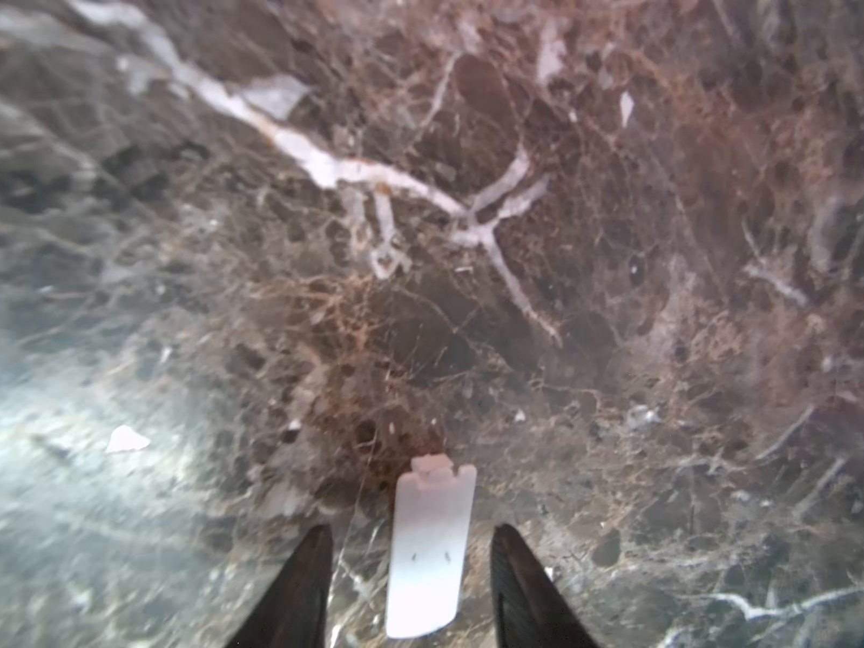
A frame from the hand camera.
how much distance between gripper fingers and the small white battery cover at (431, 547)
27 mm
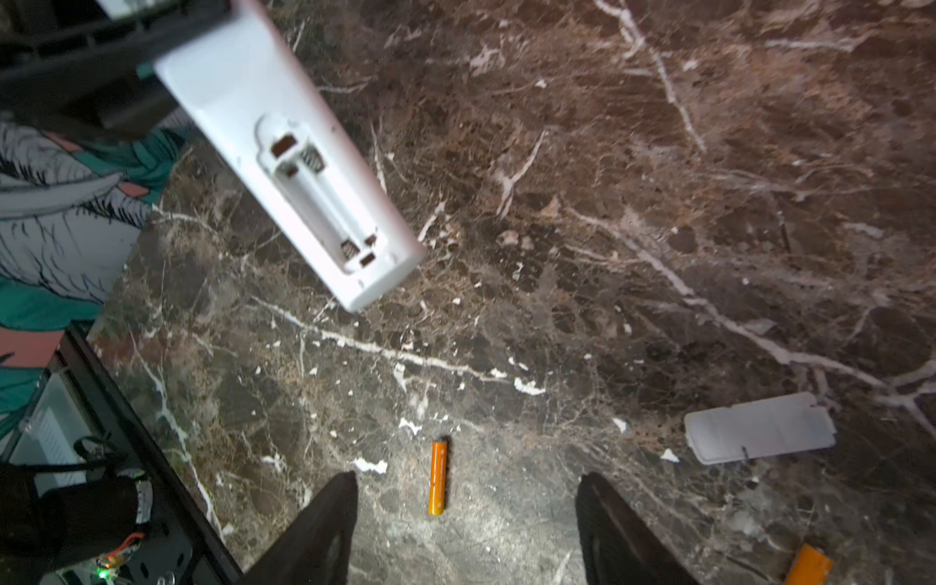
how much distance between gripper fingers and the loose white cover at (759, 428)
174 mm
